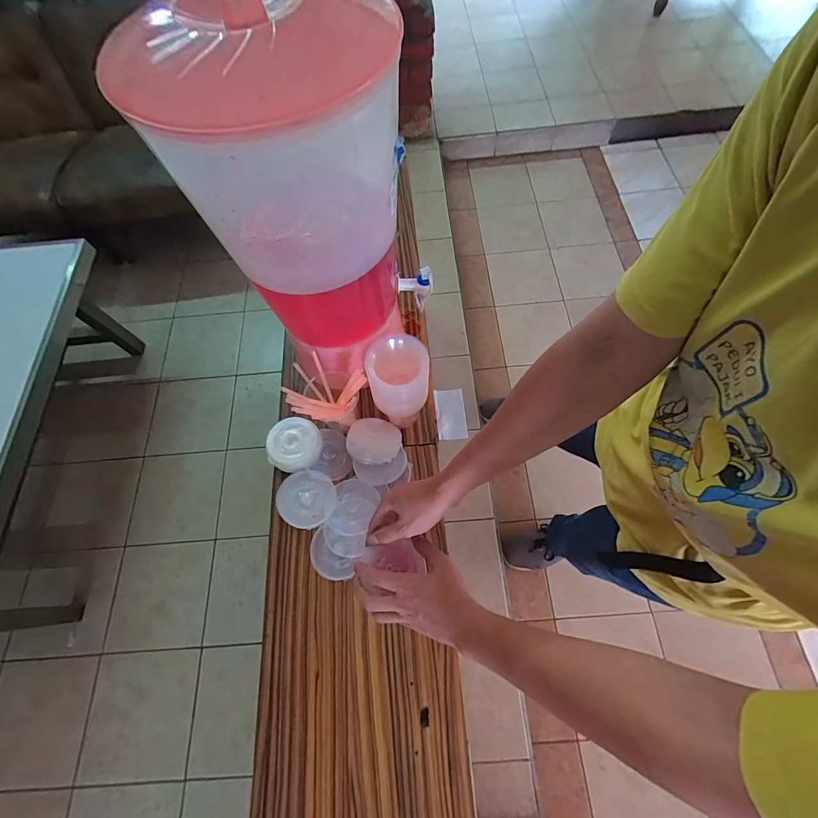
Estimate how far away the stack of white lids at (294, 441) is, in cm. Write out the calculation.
Opposite edges: (293, 416), (293, 473)
Physical size: about 9.9 cm
Size in pixels = 473 - 416 = 57 px
Focal length: about 380 px
Depth = focal length * physical size / size in pixels = 380 * 9.9 / 57 = 66.0 cm
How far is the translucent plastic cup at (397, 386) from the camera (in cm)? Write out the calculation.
Opposite edges: (402, 333), (401, 428)
Physical size: about 14.2 cm
Size in pixels = sqrt((402 - 401)^2 + (428 - 333)^2) = 95 px
Depth = focal length * physical size / size in pixels = 380 * 14.2 / 95 = 56.8 cm
